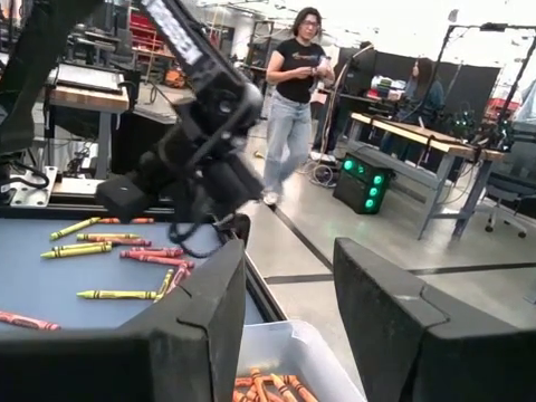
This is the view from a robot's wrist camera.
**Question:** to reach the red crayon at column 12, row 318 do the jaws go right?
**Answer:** Nope

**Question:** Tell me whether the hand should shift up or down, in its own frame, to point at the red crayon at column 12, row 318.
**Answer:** For pointing at the red crayon at column 12, row 318, the required vertical shift in gripper coordinates is down.

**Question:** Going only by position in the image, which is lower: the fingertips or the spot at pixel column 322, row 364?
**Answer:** The spot at pixel column 322, row 364 is lower in the image.

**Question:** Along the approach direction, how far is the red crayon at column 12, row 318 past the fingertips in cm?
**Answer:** Only counting the approach direction, the red crayon at column 12, row 318 is forward of the fingertip plane by 21 cm.

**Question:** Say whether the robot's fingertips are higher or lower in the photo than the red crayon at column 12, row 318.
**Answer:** The robot's fingertips are higher in the photo.

